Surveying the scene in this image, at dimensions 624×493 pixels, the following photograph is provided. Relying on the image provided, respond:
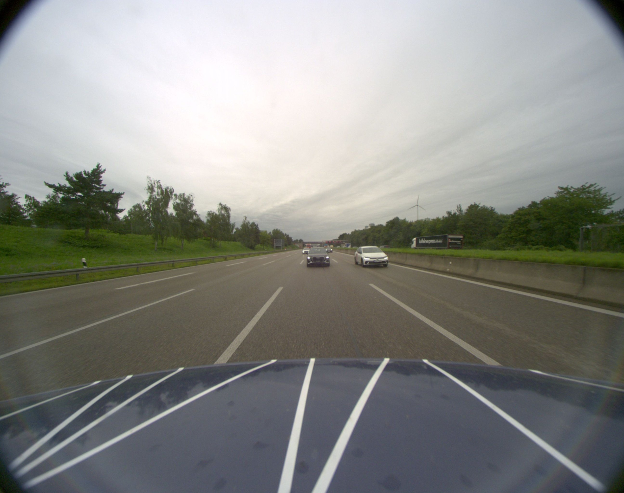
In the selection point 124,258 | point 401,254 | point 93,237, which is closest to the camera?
point 401,254

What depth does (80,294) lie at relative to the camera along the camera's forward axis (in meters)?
9.10

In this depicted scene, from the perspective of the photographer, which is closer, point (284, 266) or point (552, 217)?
point (284, 266)

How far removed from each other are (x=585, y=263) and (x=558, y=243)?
43.3 m

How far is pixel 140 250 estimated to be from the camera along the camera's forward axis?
1230 inches

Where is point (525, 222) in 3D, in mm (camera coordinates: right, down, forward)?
(39210, -4844, 40431)

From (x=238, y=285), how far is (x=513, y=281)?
34.4ft

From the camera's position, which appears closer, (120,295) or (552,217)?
(120,295)

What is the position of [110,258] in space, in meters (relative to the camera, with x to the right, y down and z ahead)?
(-21.79, 1.00, 23.60)

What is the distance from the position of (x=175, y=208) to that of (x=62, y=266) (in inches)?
1075

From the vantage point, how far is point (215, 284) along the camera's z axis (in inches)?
420

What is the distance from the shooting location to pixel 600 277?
5.11 metres

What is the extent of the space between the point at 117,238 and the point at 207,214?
2154cm

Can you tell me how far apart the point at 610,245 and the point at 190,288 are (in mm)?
44744

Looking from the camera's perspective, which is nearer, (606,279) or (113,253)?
(606,279)

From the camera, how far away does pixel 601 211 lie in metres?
31.6

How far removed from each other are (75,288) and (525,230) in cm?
5747

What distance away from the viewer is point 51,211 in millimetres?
23302

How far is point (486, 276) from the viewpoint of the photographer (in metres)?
8.39

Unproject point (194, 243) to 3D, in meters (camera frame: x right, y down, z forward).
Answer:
(-27.27, -1.23, 50.17)

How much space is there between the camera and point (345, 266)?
55.5ft

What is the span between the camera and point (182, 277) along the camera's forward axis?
13.5 m

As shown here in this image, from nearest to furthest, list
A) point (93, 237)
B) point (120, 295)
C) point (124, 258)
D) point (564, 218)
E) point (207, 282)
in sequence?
point (120, 295) → point (207, 282) → point (124, 258) → point (93, 237) → point (564, 218)
